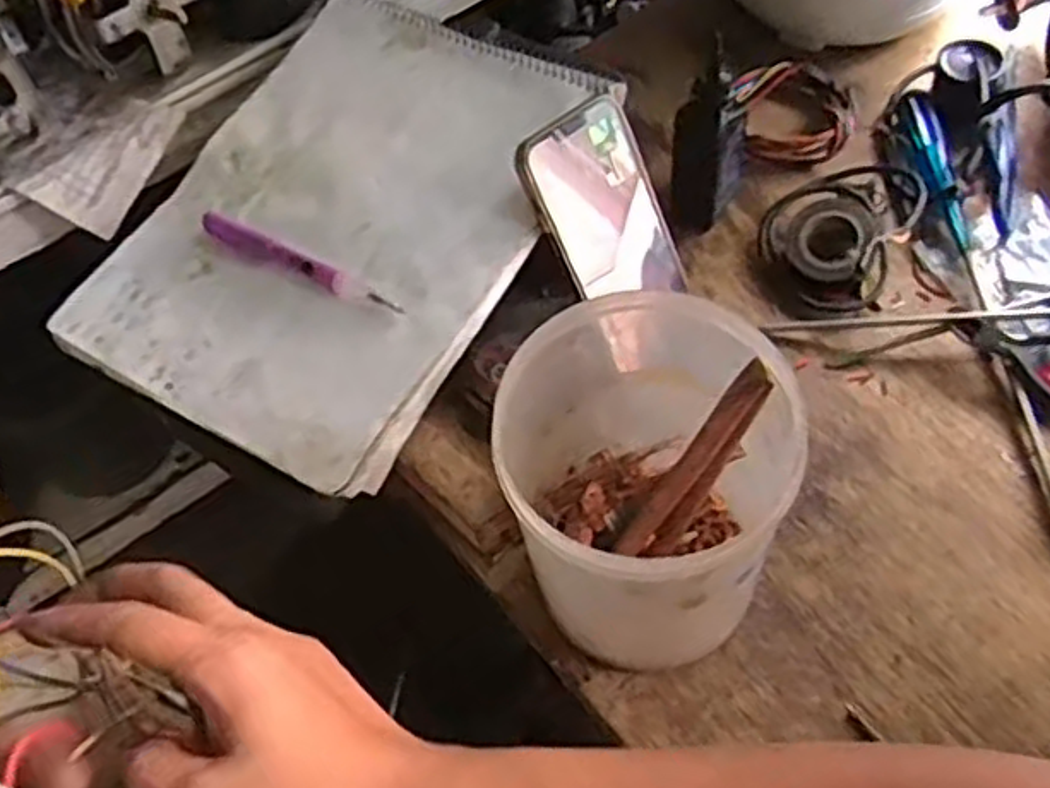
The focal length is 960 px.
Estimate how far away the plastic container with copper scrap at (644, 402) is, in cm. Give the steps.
Endpoints: (644, 289), (644, 670)
Physical size ~ 19.6 cm
Size in the image = 670 - 289 = 381 px
Distance = focal length * physical size / size in the image = 960 * 19.6 / 381 = 49.4 cm
